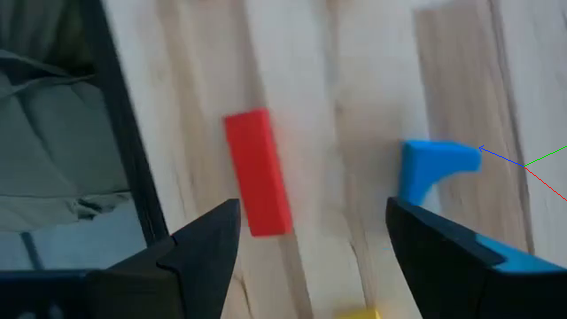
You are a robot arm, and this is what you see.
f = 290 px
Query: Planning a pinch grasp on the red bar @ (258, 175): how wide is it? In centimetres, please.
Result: 2.8 centimeters
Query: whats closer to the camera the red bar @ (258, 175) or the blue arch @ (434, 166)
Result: the blue arch
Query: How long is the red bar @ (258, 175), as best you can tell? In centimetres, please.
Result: 7.8 centimeters
